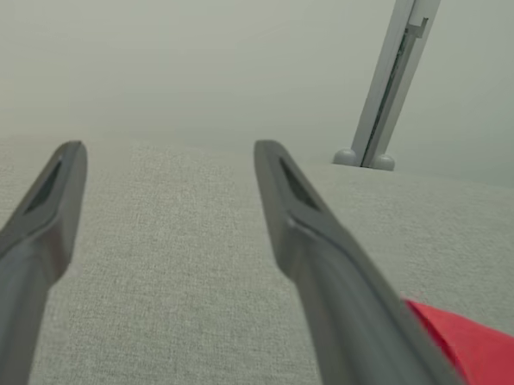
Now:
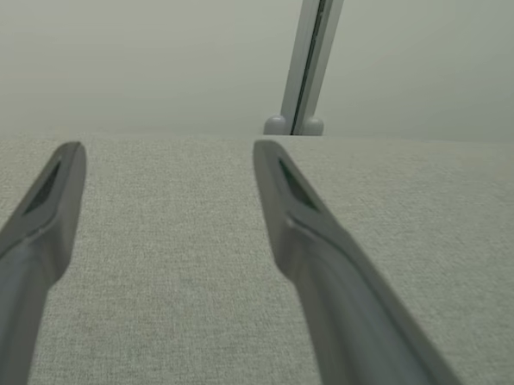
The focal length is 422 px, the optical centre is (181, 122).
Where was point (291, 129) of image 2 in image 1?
[361, 163]
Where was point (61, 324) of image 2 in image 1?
[172, 301]
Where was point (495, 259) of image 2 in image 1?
out of view
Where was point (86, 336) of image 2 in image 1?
[194, 314]
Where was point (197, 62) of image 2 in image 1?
[273, 90]
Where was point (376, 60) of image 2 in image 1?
[453, 103]
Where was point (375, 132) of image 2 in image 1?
[447, 175]
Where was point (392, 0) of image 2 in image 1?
[475, 46]
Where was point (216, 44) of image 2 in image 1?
[294, 74]
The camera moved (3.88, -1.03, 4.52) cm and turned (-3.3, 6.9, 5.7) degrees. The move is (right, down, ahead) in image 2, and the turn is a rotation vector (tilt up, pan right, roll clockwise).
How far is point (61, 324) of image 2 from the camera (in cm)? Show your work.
In image 1: (172, 301)
Lens distortion: small
With the camera's turn undone = (172, 301) rotated by (3.3, -6.9, -5.7) degrees = (138, 277)
Shift in x = 138 - 61 = 77 px
Pixels from centre = 138 - 181 = -43 px
Depth = (focal length * move right - pixels from centre * move ahead) / shift = (422 * 3.88 - (-43) * 4.52) / 77 = (1637.36 - (-194.36)) / 77 = 1831.72 / 77 = 23.8 cm
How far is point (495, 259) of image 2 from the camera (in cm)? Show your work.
In image 1: out of view, so can't triangulate
Estimated depth ≈ 29.6 cm
